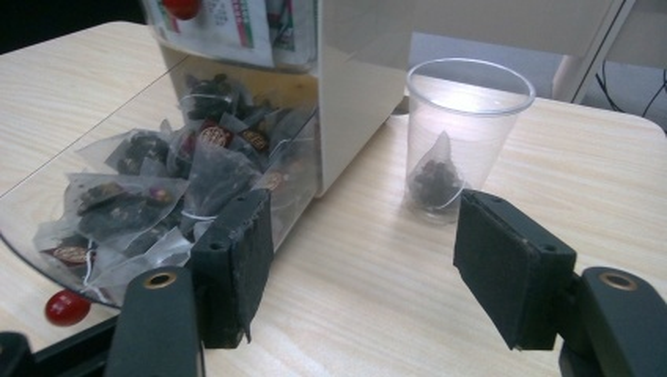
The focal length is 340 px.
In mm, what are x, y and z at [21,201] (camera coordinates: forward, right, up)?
(177, -163, -7)

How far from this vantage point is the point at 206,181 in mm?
201

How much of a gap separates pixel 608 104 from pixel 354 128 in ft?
6.01

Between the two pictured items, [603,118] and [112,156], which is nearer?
[112,156]

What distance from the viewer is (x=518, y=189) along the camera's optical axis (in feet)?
0.88

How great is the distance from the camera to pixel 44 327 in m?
0.19

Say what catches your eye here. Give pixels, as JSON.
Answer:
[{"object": "clear cup", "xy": [464, 134]}]

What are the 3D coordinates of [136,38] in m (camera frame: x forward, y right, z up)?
(0.526, -0.305, 0.233)

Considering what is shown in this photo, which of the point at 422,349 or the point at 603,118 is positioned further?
the point at 603,118

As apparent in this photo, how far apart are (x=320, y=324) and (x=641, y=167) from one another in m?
0.30

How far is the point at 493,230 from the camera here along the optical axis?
0.272 ft

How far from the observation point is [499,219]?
0.08 metres

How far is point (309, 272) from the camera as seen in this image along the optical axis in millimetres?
212

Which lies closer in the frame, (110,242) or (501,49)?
(110,242)

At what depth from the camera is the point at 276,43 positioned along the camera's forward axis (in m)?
0.17

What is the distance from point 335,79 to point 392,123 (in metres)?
0.16

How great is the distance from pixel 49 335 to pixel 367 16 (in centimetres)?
25.1

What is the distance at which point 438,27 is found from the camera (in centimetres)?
139.0
